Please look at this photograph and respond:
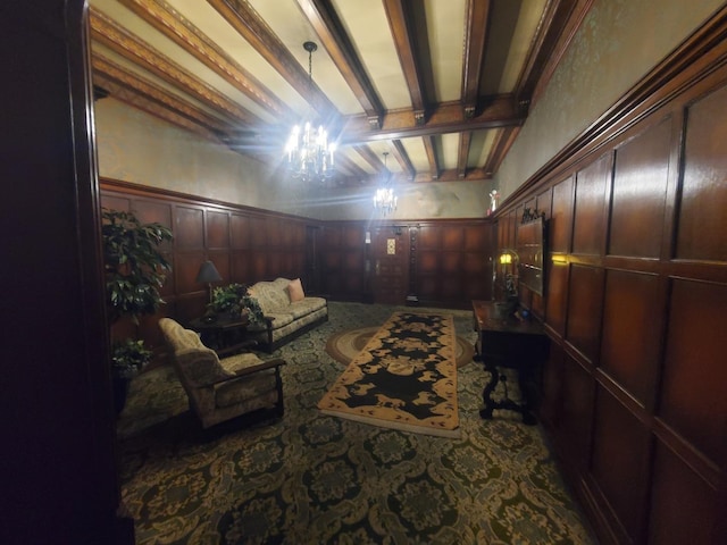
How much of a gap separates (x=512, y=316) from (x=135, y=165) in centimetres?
456

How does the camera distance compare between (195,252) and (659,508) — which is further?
(195,252)

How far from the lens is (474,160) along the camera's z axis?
5.71 metres

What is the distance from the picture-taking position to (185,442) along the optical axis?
2.18 m

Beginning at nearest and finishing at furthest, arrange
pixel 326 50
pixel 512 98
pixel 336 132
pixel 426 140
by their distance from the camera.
pixel 326 50, pixel 512 98, pixel 336 132, pixel 426 140

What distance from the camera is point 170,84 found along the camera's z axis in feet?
9.52

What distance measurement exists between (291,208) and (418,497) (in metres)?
5.68

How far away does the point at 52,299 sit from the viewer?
527 mm

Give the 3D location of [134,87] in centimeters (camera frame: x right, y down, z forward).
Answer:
(-234, -189, 283)

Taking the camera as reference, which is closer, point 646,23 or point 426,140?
point 646,23

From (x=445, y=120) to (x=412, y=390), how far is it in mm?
3185

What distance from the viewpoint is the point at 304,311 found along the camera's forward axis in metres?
4.79

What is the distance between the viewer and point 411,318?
18.7 ft

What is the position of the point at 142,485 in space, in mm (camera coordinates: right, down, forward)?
(-1439, 1387, 1799)

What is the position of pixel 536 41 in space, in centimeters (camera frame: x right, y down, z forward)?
(143, -191, 228)

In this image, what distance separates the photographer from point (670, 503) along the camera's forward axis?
3.52 ft

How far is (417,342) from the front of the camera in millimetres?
4324

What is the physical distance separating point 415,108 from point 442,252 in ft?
13.0

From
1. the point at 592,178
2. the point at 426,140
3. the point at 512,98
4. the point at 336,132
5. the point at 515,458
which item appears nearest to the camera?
the point at 592,178

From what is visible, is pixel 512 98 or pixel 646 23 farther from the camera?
pixel 512 98

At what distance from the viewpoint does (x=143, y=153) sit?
10.8ft

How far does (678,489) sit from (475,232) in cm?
590

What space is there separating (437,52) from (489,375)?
3453mm
